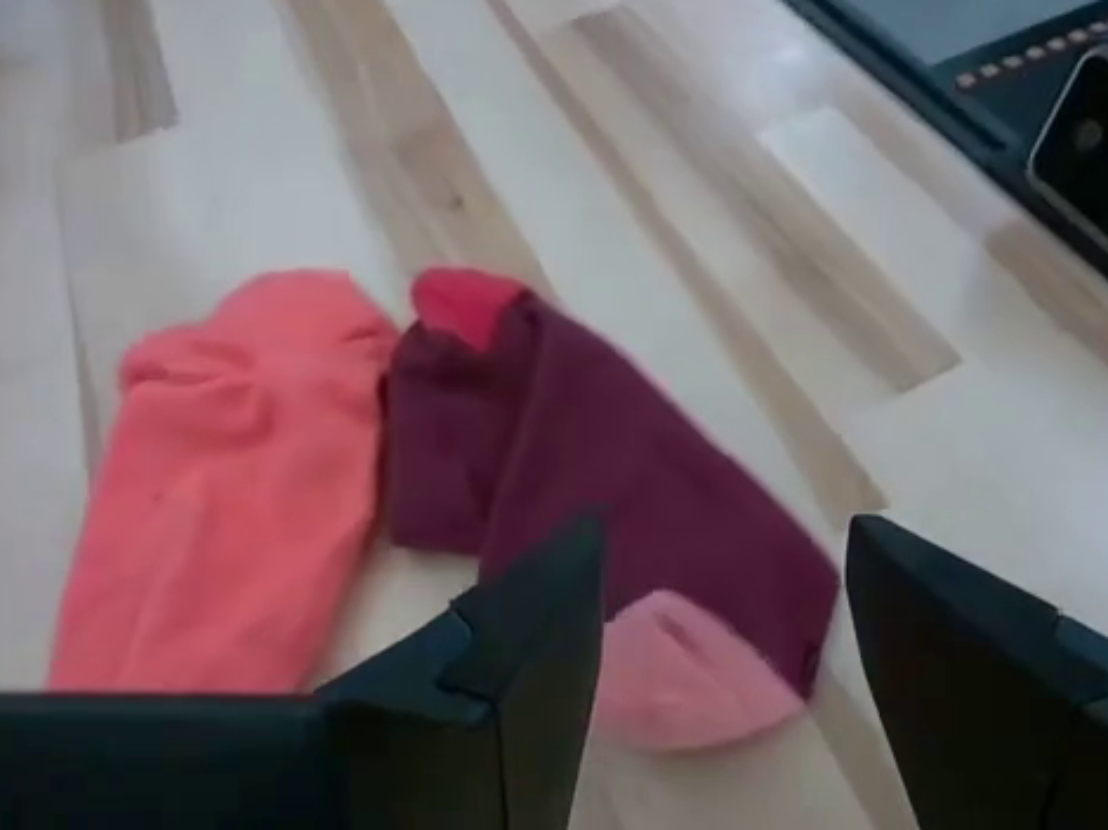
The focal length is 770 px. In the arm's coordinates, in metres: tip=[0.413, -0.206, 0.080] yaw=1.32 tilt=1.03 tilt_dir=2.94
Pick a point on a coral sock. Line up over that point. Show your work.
Coral sock: pixel (232, 510)
Spot straight below the gripper: (734, 673)
Error right in the picture ≈ -0.116 m
Error up in the picture ≈ 0.041 m
Picture right, in the arm's axes = (cos(yaw), sin(yaw)) = (cos(1.32), sin(1.32)) = (0.248, 0.969)
Picture up, in the arm's axes = (-sin(yaw), cos(yaw)) = (-0.969, 0.248)
Move = error right × picture right + error up × picture up = -0.116 × (0.248, 0.969) + 0.041 × (-0.969, 0.248) = (-0.068, -0.102) m
Goal = tip + move = (0.413, -0.206) + (-0.068, -0.102) = (0.345, -0.308) m
Distance to move = √((-0.068)² + (-0.102)²) = 0.123 m
Lined up before moving (within 0.02 m)? 0.123 ≥ 0.02, so no
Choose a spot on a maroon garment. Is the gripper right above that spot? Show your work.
Maroon garment: pixel (536, 432)
Spot straight below the gripper: (734, 673)
Error right in the picture ≈ -0.043 m
Error up in the picture ≈ 0.053 m
Picture right, in the arm's axes = (cos(yaw), sin(yaw)) = (cos(1.32), sin(1.32)) = (0.248, 0.969)
Picture up, in the arm's axes = (-sin(yaw), cos(yaw)) = (-0.969, 0.248)
Move = error right × picture right + error up × picture up = -0.043 × (0.248, 0.969) + 0.053 × (-0.969, 0.248) = (-0.062, -0.029) m
Goal = tip + move = (0.413, -0.206) + (-0.062, -0.029) = (0.351, -0.235) m
Distance to move = √((-0.062)² + (-0.029)²) = 0.068 m
Lined up (within 0.02 m)? 0.068 ≥ 0.02, so no
